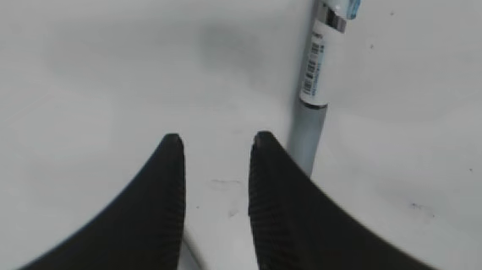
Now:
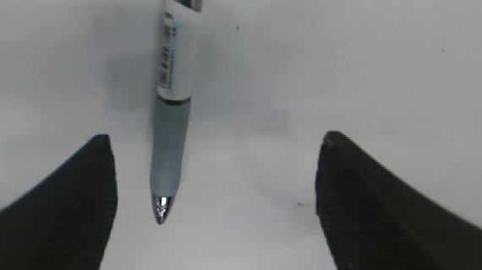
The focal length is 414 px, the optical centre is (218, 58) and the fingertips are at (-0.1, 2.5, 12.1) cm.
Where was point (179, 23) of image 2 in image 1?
[326, 42]
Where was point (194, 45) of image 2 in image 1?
[337, 60]
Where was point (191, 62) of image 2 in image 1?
[332, 74]
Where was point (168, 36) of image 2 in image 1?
[316, 52]
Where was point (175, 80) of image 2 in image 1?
[318, 88]
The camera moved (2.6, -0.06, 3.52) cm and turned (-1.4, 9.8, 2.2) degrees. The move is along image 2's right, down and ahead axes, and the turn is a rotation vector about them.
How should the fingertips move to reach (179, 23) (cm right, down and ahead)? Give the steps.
Same point in image 1: (326, 42)
Lens distortion: small
Without the rotation = (326, 42) rotated by (1.4, -9.8, -2.2) degrees = (252, 30)
Parallax in x = 252 − 179 = 73 px
Pixels from centre = 252 − 218 = 34 px
Depth = (focal length × move right − pixels from centre × move ahead) / parallax = (414 × 2.6 − 34 × 3.52) / 73 = (1076.4 − 119.68) / 73 = 956.72 / 73 = 13.1 cm
Right of the camera = (x − centre x) × depth / focal length = (179 − 218) × 13.1 / 414 = -1.2 cm
Down from the camera = (y − centre y) × depth / focal length = (23 − 58) × 13.1 / 414 = -1.1 cm
Offset = (right, down, depth) − fingertips = (-1.2, -1.1, 13.1) − (-0.1, 2.5, 12.1) = (-1.1, -3.6, 1.0) cm
If I closed now, would that point be between the fingertips? no
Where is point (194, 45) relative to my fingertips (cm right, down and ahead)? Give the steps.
Same point in image 1: (337, 60)
Lens distortion: small
Without the rotation = (337, 60) rotated by (1.4, -9.8, -2.2) degrees = (263, 47)
Parallax in x = 263 − 194 = 69 px
Pixels from centre = 263 − 218 = 45 px
Depth = (focal length × move right − pixels from centre × move ahead) / parallax = (414 × 2.6 − 45 × 3.52) / 69 = (1076.4 − 158.4) / 69 = 918 / 69 = 13.3 cm
Right of the camera = (x − centre x) × depth / focal length = (194 − 218) × 13.3 / 414 = -0.8 cm
Down from the camera = (y − centre y) × depth / focal length = (45 − 58) × 13.3 / 414 = -0.4 cm
Offset = (right, down, depth) − fingertips = (-0.8, -0.4, 13.3) − (-0.1, 2.5, 12.1) = (-0.7, -2.9, 1.2) cm
If I closed now, would that point be between the fingertips? no
